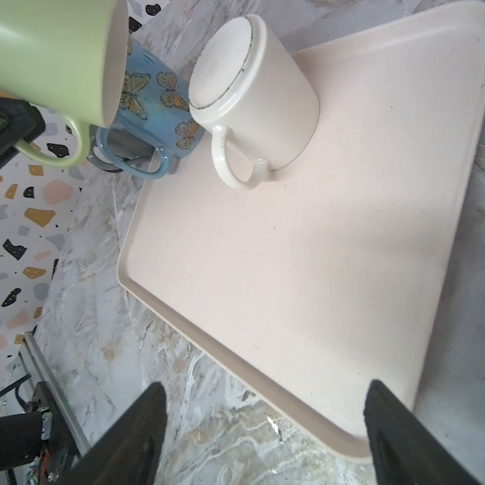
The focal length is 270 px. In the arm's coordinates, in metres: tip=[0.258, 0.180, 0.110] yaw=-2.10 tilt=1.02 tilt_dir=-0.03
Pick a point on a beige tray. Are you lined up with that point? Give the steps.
Beige tray: at (294, 273)
Going straight down, the gripper lands at: (363, 381)
Gap right in the picture: about -0.044 m
Gap up in the picture: about 0.069 m
Picture right, in the arm's axes = (cos(yaw), sin(yaw)) = (cos(-2.10), sin(-2.10)) = (-0.505, -0.863)
Picture up, in the arm's axes = (-sin(yaw), cos(yaw)) = (0.863, -0.505)
Move = gap right * picture right + gap up * picture up = -0.044 * (-0.505, -0.863) + 0.069 * (0.863, -0.505) = (0.082, 0.003) m
Target = tip + move = (0.258, 0.180) + (0.082, 0.003) = (0.340, 0.183) m
Distance to move = sqrt(0.082^2 + 0.003^2) = 0.082 m
Lined up (within 0.02 m)? 0.082 >= 0.02, so no
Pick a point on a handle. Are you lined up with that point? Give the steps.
Handle: at (221, 132)
Going straight down, the gripper lands at: (363, 381)
Gap right in the picture: about -0.059 m
Gap up in the picture: about 0.156 m
Picture right, in the arm's axes = (cos(yaw), sin(yaw)) = (cos(-2.10), sin(-2.10)) = (-0.505, -0.863)
Picture up, in the arm's axes = (-sin(yaw), cos(yaw)) = (0.863, -0.505)
Move = gap right * picture right + gap up * picture up = -0.059 * (-0.505, -0.863) + 0.156 * (0.863, -0.505) = (0.164, -0.028) m
Target = tip + move = (0.258, 0.180) + (0.164, -0.028) = (0.422, 0.152) m
Distance to move = sqrt(0.164^2 + (-0.028)^2) = 0.166 m
Lined up (within 0.02 m)? 0.166 >= 0.02, so no
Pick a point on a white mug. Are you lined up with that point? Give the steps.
White mug: at (254, 102)
Going straight down, the gripper lands at: (363, 381)
Gap right in the picture: about -0.030 m
Gap up in the picture: about 0.167 m
Picture right, in the arm's axes = (cos(yaw), sin(yaw)) = (cos(-2.10), sin(-2.10)) = (-0.505, -0.863)
Picture up, in the arm's axes = (-sin(yaw), cos(yaw)) = (0.863, -0.505)
Move = gap right * picture right + gap up * picture up = -0.030 * (-0.505, -0.863) + 0.167 * (0.863, -0.505) = (0.159, -0.058) m
Target = tip + move = (0.258, 0.180) + (0.159, -0.058) = (0.417, 0.122) m
Distance to move = sqrt(0.159^2 + (-0.058)^2) = 0.169 m
Lined up (within 0.02 m)? 0.169 >= 0.02, so no
